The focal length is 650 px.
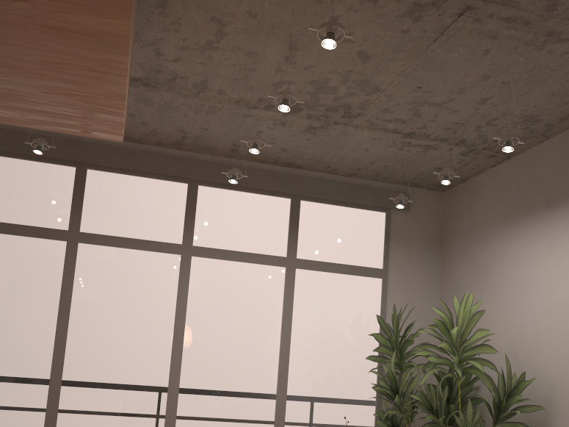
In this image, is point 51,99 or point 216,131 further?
point 216,131

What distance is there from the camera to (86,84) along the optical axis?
3.09 m

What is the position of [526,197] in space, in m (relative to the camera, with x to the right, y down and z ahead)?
(2.04, -0.13, 5.51)

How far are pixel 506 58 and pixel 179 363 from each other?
146 inches

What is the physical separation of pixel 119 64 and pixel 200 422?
3842mm

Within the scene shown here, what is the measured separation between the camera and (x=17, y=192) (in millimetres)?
5798

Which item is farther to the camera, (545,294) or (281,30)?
(545,294)

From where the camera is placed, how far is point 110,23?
2.55m

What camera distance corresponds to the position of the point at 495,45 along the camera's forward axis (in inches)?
158

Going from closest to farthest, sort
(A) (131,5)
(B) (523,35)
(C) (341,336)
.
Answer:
1. (A) (131,5)
2. (B) (523,35)
3. (C) (341,336)

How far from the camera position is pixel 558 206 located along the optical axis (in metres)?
5.08

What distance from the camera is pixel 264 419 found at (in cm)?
592

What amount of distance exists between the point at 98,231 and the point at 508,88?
3.64 metres

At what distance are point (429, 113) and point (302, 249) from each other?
1975 mm

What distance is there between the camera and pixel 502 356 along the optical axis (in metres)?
5.45

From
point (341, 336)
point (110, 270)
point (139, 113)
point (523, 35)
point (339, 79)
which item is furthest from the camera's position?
point (341, 336)

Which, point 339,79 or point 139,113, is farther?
point 139,113

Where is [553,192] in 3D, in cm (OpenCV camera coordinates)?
(213, -17, 517)

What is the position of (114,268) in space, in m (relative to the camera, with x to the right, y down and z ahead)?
(-1.54, 0.50, 5.87)

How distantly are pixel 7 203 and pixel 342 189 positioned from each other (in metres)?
3.14

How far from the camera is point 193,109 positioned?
5.30 meters

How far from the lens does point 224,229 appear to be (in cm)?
622

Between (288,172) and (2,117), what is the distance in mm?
3335
